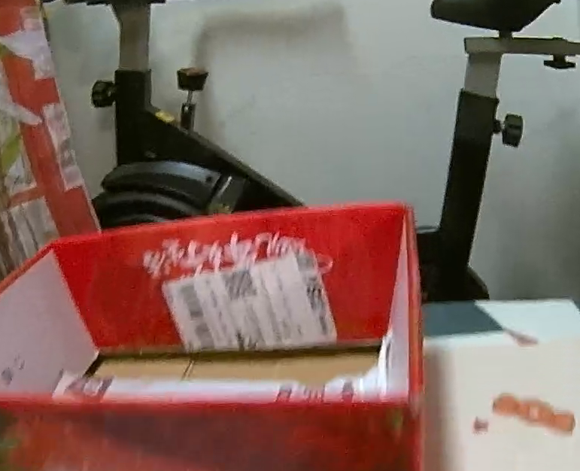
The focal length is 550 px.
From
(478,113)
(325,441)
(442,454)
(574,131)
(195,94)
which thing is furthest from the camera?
(574,131)

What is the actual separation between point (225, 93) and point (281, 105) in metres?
0.131

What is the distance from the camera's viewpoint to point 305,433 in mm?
208

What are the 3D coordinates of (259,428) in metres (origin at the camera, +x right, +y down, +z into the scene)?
(-0.012, 0.075, 0.211)

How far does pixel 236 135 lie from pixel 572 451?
1.055 m

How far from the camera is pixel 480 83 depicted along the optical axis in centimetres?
82.7

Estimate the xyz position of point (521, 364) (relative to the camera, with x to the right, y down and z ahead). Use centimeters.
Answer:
(18.4, 9.4, 40.8)

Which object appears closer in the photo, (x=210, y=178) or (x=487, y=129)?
(x=487, y=129)

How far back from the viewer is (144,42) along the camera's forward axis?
3.101 ft

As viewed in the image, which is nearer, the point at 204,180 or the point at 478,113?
the point at 478,113

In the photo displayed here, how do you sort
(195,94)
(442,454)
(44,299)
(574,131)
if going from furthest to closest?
(574,131) > (195,94) > (44,299) > (442,454)

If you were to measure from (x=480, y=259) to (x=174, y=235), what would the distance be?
0.944 meters

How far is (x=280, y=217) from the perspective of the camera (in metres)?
0.420

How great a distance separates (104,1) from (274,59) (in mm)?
415

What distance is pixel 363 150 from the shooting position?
1.194 metres

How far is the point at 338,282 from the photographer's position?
42.6 centimetres

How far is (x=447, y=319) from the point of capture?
50.4cm

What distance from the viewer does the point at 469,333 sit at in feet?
1.550

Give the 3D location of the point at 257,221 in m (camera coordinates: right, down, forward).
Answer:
(-0.024, -0.011, 0.424)

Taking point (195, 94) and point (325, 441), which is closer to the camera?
point (325, 441)

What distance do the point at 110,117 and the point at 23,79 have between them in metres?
0.394

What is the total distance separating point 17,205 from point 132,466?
654 millimetres

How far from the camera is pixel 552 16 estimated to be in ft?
3.305
